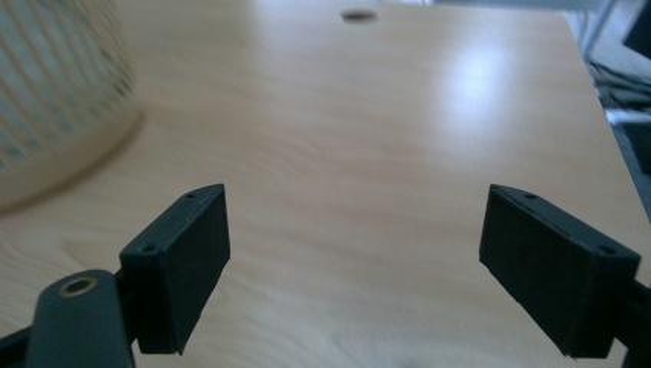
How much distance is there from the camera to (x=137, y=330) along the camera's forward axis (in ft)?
0.221

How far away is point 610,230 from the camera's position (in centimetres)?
18.1

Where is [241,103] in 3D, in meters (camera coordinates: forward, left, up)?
(0.288, 0.072, 0.069)

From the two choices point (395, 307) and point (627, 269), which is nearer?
point (627, 269)

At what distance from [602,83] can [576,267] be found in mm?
1968

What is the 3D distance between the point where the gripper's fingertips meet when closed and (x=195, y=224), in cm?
5.2

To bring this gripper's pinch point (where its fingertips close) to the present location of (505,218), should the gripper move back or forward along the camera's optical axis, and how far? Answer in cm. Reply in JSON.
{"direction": "back", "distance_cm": 2.6}

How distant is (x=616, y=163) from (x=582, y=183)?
3.5 cm

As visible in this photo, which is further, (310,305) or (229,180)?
(229,180)

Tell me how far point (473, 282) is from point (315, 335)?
8.0cm

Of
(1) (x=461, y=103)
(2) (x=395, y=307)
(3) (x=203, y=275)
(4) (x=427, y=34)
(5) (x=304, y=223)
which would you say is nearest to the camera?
(3) (x=203, y=275)

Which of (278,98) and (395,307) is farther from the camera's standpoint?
(278,98)

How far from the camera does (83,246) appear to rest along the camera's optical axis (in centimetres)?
18.5

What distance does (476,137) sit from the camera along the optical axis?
0.795 feet

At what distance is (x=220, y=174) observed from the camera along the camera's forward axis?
22.5cm

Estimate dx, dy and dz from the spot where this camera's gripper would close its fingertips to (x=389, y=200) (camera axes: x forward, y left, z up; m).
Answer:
(0.090, -0.030, -0.003)

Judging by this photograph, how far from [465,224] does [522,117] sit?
0.418 feet

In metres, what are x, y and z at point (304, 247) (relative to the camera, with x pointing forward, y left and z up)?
(0.181, 0.011, -0.035)

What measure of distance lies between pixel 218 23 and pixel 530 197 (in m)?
0.458

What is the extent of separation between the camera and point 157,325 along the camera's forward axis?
0.067 m

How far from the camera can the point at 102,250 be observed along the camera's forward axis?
0.183 meters

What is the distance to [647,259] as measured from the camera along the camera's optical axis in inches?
6.58

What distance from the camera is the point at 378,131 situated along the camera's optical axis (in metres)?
0.252

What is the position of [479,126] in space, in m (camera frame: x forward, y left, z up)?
(0.252, -0.117, 0.043)

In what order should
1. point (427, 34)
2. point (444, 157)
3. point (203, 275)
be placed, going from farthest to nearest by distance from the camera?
point (427, 34) → point (444, 157) → point (203, 275)

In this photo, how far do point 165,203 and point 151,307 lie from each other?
0.156 meters

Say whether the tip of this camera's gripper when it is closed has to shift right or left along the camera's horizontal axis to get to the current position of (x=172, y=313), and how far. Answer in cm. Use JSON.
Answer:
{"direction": "left", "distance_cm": 4.0}
